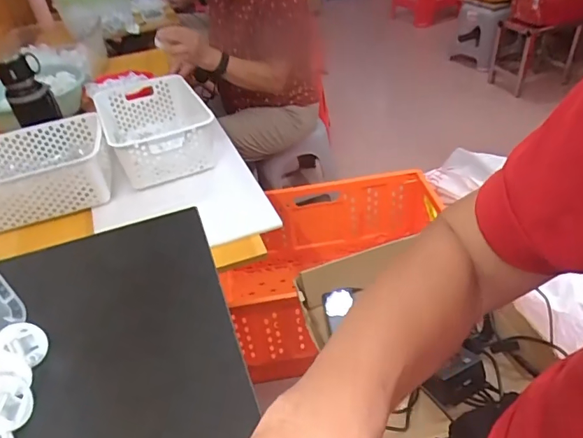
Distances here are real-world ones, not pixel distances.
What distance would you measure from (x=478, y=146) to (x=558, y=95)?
44.0 cm

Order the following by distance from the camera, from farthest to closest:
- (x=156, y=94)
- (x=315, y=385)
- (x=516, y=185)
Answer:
(x=156, y=94) → (x=516, y=185) → (x=315, y=385)

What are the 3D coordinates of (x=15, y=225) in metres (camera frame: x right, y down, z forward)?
(-0.526, 0.013, 0.866)

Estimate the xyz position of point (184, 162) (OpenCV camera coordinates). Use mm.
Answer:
(-222, -117, 943)

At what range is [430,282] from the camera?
0.278 m

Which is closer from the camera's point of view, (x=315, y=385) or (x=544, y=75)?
(x=315, y=385)

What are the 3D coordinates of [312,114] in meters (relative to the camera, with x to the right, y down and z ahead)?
(0.066, -0.337, 1.468)

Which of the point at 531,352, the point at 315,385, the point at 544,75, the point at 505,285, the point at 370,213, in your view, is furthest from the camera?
the point at 544,75

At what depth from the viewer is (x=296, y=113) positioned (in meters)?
1.383

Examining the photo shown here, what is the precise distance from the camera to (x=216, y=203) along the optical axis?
1003 millimetres

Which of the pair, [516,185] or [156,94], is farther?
[156,94]

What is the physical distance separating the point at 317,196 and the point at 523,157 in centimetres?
104.6

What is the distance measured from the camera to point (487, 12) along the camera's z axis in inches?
94.55

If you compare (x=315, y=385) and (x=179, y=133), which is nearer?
(x=315, y=385)

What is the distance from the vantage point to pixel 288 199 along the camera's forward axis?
1299 mm

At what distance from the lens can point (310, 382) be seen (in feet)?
0.670

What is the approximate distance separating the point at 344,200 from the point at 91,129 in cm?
68.7

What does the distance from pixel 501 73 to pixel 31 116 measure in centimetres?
213.4

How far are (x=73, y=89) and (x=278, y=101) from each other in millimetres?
563

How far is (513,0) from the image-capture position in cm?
231.9

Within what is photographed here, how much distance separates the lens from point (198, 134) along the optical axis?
0.908m

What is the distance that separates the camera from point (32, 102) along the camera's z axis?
1.035 m

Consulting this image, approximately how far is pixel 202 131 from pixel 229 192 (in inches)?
5.98
